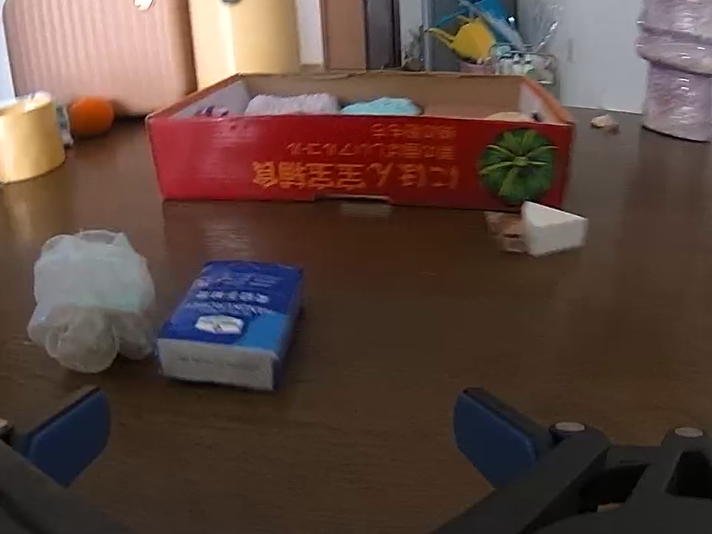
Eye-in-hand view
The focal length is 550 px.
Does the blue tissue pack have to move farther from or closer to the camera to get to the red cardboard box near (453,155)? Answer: Farther
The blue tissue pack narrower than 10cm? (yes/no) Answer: Yes
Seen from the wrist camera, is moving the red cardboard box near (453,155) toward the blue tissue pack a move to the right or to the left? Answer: Left
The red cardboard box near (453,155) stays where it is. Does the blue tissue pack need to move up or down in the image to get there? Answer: Up
